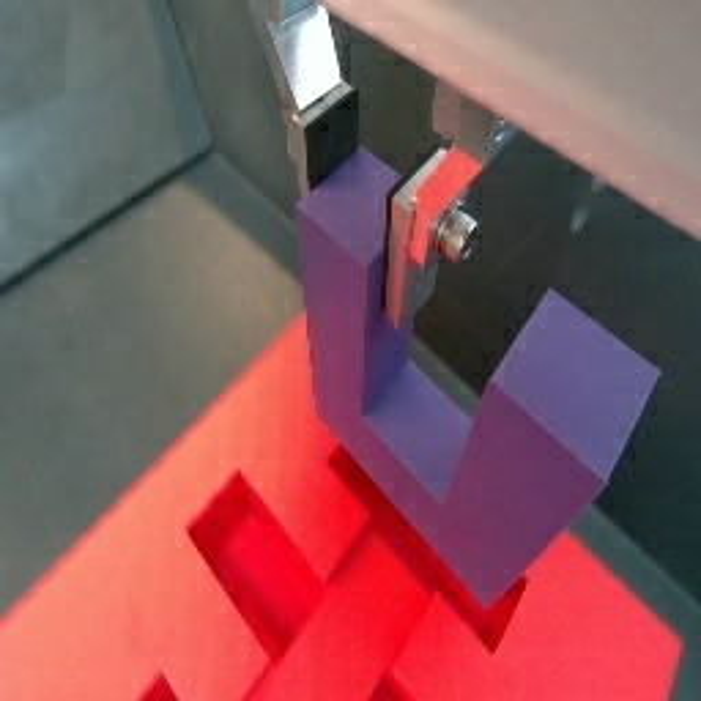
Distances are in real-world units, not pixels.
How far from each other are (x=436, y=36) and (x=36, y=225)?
383 mm

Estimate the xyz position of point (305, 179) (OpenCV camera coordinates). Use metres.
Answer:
(-0.012, -0.041, 0.138)

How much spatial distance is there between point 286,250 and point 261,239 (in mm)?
24

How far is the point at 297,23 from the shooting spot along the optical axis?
0.122 m

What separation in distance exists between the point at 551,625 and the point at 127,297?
12.99 inches

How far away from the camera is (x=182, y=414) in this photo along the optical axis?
0.295 meters

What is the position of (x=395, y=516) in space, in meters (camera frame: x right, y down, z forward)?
(0.028, 0.066, 0.226)

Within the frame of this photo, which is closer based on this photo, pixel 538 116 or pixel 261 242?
pixel 538 116

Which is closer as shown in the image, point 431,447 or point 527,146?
point 431,447

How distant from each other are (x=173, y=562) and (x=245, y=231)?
237 mm

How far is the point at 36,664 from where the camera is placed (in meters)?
0.179

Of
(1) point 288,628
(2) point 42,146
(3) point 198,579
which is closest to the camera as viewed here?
(3) point 198,579

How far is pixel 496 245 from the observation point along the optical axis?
0.892ft

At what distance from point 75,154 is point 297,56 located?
0.328 meters

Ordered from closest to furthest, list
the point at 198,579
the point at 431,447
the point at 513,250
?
1. the point at 431,447
2. the point at 198,579
3. the point at 513,250

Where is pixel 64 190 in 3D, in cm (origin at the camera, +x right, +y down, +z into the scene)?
(-23.5, -10.1, 35.7)

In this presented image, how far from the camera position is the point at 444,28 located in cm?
7.1

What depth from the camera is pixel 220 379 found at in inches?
12.18

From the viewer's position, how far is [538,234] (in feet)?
0.834

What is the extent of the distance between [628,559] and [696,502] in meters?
0.048

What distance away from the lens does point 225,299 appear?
343 mm

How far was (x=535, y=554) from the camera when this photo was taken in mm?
132

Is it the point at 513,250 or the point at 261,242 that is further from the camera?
the point at 261,242
